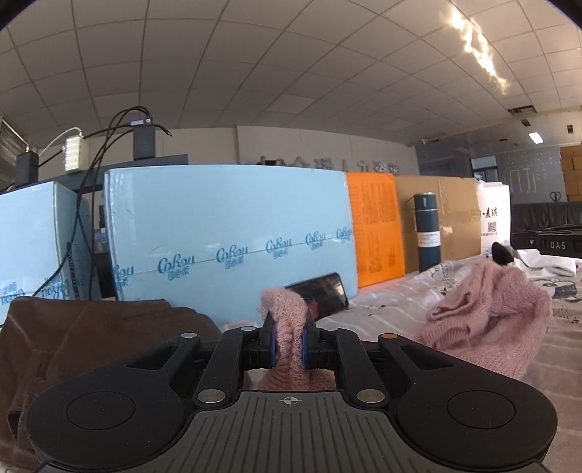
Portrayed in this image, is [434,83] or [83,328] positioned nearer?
[83,328]

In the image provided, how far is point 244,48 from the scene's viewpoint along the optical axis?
6.655 ft

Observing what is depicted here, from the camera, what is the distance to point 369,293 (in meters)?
0.546

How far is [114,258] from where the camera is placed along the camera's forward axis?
283 millimetres

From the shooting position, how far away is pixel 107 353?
17.5 cm

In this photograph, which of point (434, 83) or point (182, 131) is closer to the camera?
point (434, 83)

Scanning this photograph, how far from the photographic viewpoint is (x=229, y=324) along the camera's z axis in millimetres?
378

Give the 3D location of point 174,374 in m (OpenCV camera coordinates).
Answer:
(-0.033, 0.035, 0.066)

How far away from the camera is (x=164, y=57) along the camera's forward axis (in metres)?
1.867

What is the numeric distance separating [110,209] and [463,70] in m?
3.820

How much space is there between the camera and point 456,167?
5357 millimetres

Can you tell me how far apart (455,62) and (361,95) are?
1.494 meters

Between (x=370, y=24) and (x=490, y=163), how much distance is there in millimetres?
4903

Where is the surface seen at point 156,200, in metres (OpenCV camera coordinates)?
(-0.177, -0.065, 0.321)

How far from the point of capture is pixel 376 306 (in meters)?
0.477

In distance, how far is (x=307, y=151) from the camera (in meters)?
4.634

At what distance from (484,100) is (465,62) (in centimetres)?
140.4

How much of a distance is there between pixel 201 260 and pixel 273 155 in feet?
14.074

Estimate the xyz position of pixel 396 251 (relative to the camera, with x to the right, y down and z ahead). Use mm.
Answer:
(281, 5, 695)

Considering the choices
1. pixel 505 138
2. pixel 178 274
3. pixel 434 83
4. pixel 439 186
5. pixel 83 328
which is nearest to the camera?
pixel 83 328

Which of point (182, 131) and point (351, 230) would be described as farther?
point (182, 131)

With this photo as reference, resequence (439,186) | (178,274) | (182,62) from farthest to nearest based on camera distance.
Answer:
(182,62) > (439,186) > (178,274)

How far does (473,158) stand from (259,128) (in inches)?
190.87
